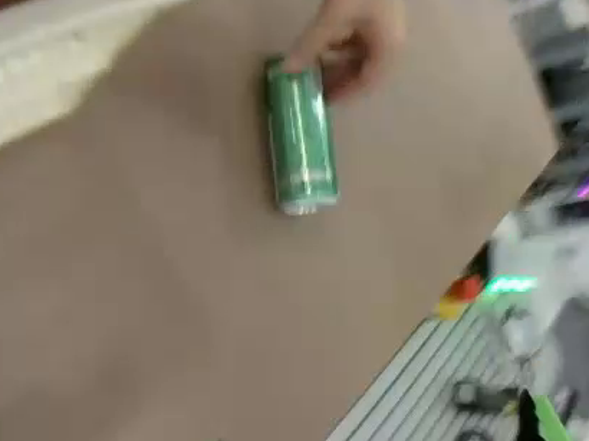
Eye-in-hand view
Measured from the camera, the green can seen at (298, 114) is 403 mm away.
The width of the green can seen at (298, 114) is 51 mm.
